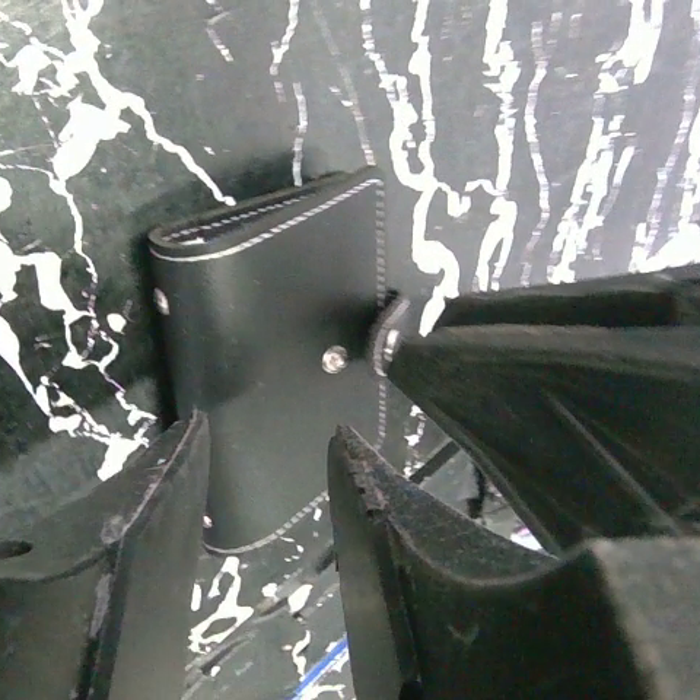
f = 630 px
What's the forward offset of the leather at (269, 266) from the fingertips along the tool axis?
0.035m

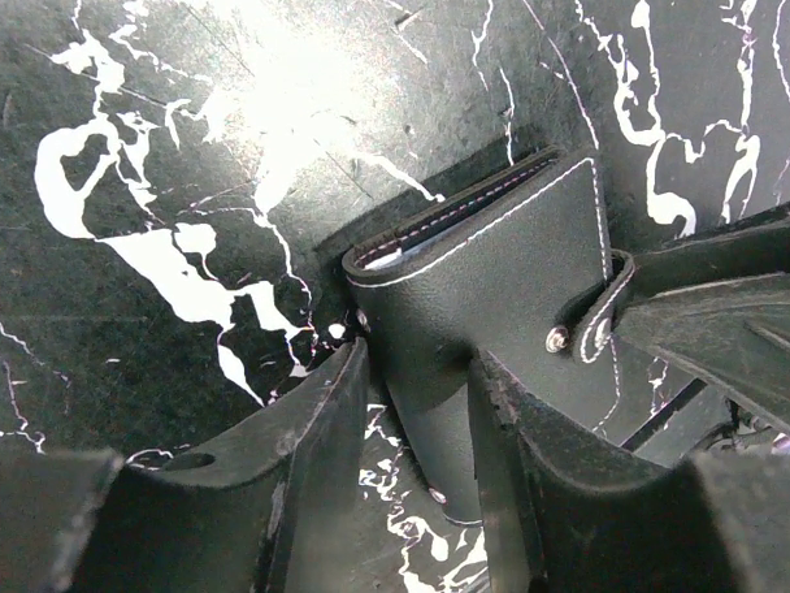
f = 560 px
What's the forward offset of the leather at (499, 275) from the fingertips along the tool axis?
0.011m

